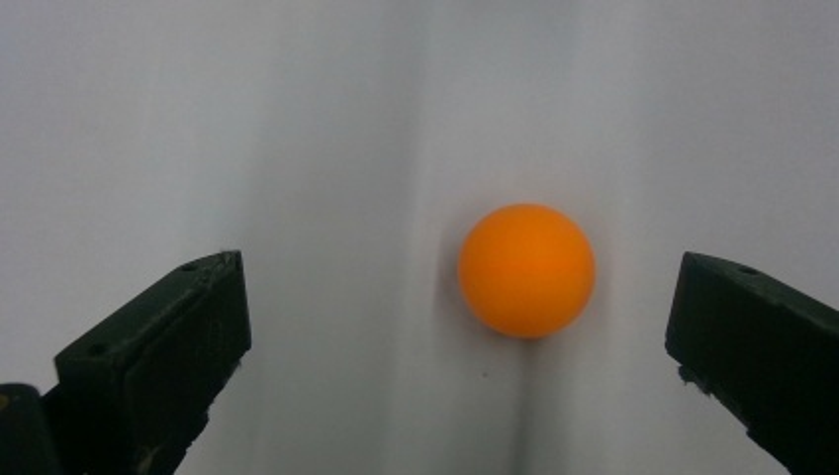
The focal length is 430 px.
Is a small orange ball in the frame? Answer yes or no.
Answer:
Yes
